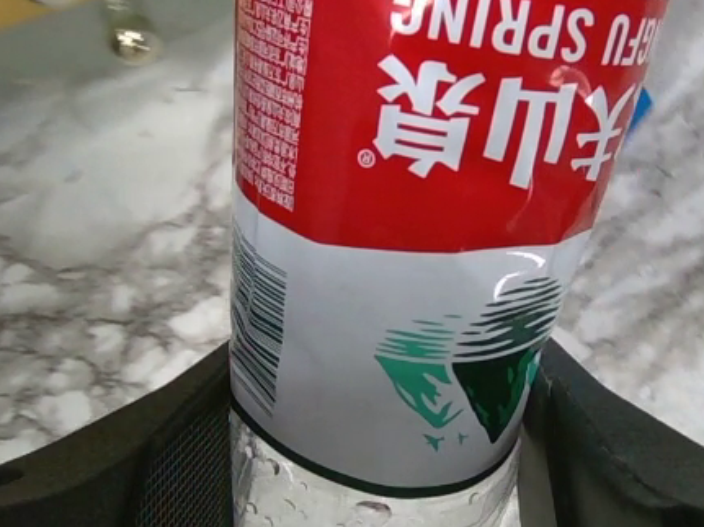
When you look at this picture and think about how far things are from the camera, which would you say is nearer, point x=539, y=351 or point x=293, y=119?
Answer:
point x=293, y=119
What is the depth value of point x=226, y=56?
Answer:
39.6 centimeters
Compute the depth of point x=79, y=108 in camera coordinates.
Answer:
40.5 centimeters
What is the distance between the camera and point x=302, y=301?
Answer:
9.2 centimeters
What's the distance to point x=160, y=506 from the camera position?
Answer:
8.8 centimeters
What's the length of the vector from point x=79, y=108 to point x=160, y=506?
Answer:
36.0 centimeters
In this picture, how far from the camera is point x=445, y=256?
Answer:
8.6 centimeters
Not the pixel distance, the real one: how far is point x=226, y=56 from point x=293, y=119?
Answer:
33.4 centimeters
